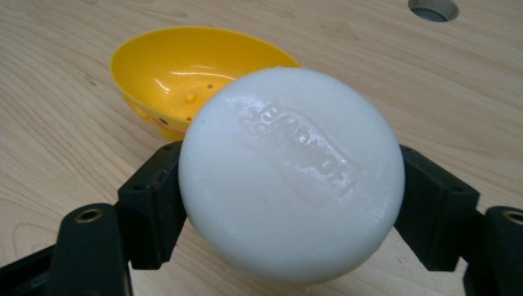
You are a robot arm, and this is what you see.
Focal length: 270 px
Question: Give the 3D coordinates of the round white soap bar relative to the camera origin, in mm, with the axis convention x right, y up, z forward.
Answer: (8, -3, 69)

